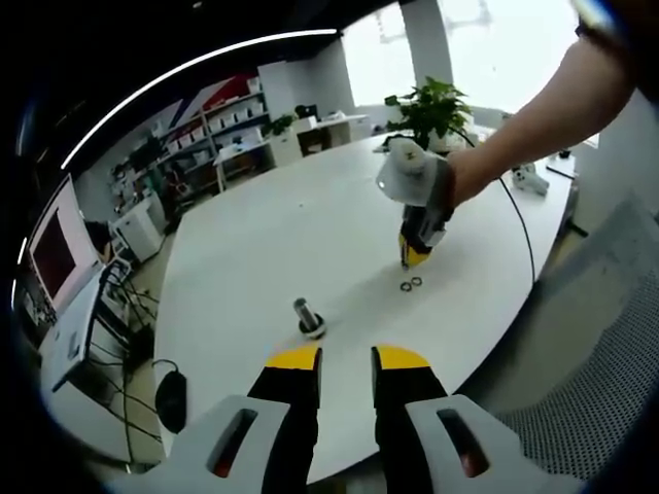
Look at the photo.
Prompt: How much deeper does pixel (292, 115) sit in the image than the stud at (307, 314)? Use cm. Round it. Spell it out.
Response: Two hundred fifty-seven centimetres.

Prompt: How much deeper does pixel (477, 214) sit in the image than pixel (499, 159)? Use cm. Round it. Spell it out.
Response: Twenty-five centimetres.

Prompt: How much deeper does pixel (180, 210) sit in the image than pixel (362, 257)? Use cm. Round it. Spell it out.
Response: Two hundred eighty-four centimetres.

